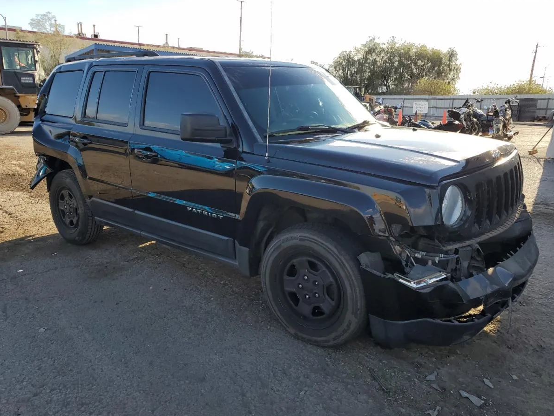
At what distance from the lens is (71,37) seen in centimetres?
4513

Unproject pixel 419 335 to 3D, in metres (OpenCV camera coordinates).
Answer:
(0.83, 0.75, 2.61)

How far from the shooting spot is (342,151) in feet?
9.46

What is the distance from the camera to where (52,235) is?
5490 mm

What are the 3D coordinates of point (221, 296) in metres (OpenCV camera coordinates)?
(-0.47, 0.76, 3.80)

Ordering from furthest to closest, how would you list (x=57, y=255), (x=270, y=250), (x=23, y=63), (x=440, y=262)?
(x=23, y=63) → (x=57, y=255) → (x=270, y=250) → (x=440, y=262)

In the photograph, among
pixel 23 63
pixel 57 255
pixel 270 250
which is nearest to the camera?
pixel 270 250

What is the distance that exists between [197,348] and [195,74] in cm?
209

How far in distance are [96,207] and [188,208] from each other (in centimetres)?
150

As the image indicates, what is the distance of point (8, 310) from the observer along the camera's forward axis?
141 inches

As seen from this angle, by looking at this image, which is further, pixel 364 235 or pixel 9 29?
pixel 9 29

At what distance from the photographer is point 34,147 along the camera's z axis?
527 cm

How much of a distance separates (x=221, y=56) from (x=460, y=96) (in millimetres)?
32226

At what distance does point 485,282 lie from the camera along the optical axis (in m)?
2.61

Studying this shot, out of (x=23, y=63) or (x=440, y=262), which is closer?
(x=440, y=262)

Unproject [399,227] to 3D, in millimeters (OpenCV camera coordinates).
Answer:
(694, 108, 2527)

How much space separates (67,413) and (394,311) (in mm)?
1925

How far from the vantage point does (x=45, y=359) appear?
9.59 ft

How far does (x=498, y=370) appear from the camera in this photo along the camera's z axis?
2.79m

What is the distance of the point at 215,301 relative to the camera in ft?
12.2

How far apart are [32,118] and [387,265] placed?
58.0ft

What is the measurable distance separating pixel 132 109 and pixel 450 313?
3067mm

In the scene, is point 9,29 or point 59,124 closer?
point 59,124
